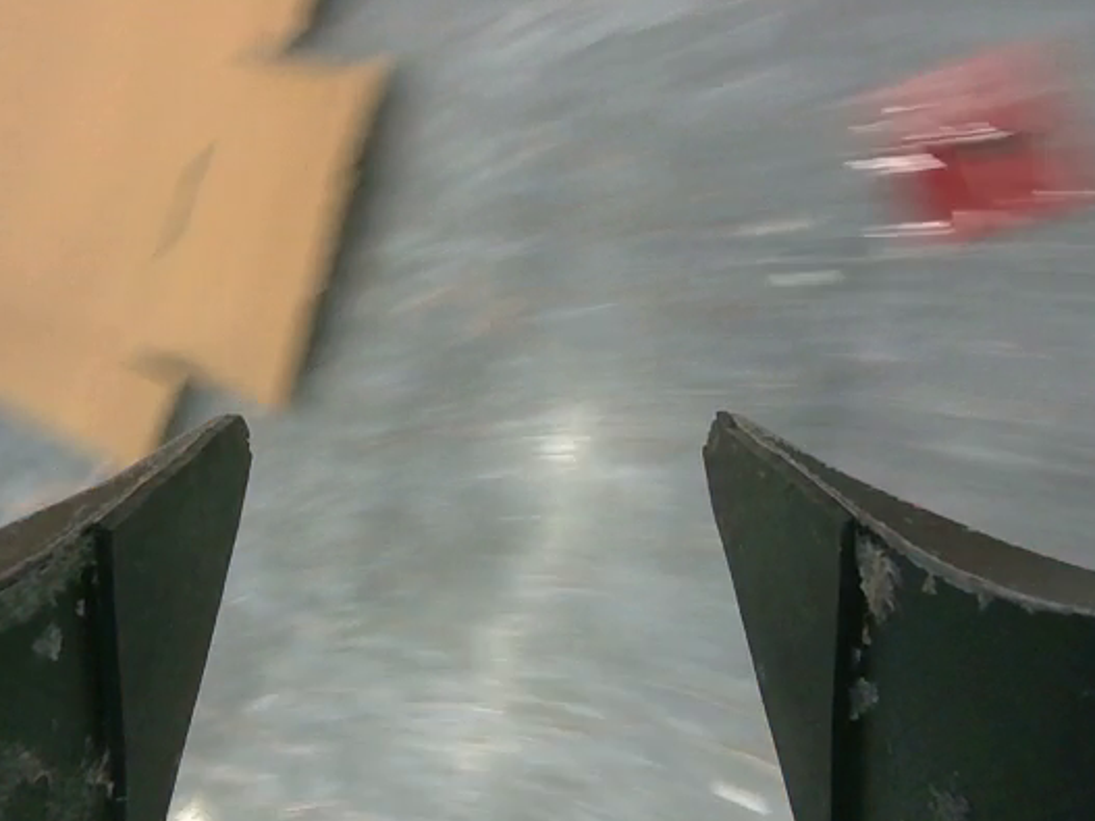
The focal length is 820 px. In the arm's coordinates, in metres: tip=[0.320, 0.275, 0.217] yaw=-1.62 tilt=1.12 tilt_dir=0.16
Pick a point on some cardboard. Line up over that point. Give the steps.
Cardboard: pixel (90, 200)
Spot straight below the gripper: (673, 468)
Offset right in the image: about -0.334 m
Offset up in the image: about 0.167 m
Image right, in the arm's axes = (cos(yaw), sin(yaw)) = (cos(-1.62), sin(-1.62)) = (-0.049, -0.999)
Image up, in the arm's axes = (-sin(yaw), cos(yaw)) = (0.999, -0.049)
Move = offset right * image right + offset up * image up = -0.334 * (-0.049, -0.999) + 0.167 * (0.999, -0.049) = (0.183, 0.325) m
Goal = tip + move = (0.320, 0.275) + (0.183, 0.325) = (0.503, 0.600) m
Distance to move = sqrt(0.183^2 + 0.325^2) = 0.373 m
Lined up before moving (within 0.02 m)? 0.373 >= 0.02, so no
